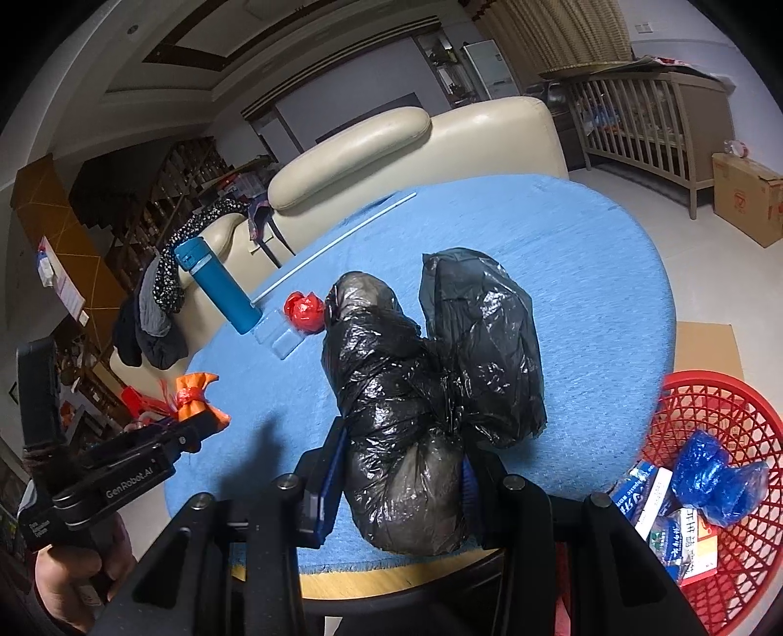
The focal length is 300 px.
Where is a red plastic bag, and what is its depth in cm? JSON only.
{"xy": [303, 310], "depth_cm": 37.6}
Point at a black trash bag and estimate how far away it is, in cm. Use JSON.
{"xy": [403, 471], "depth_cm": 9.2}
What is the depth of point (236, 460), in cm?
28.5
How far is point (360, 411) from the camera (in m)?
0.101
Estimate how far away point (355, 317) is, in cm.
11.5
